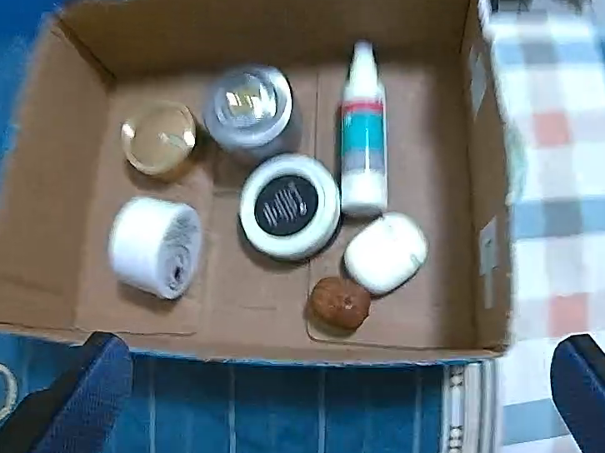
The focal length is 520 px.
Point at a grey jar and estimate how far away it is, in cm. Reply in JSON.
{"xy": [250, 106], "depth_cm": 35.3}
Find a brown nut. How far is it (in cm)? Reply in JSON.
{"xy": [340, 303], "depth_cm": 32.2}
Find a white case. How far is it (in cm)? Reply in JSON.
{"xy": [386, 253], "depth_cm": 33.2}
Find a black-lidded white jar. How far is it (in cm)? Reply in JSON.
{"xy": [290, 207], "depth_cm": 35.0}
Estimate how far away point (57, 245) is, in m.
0.356
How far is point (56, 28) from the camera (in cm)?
35.3
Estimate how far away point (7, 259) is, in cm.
29.9
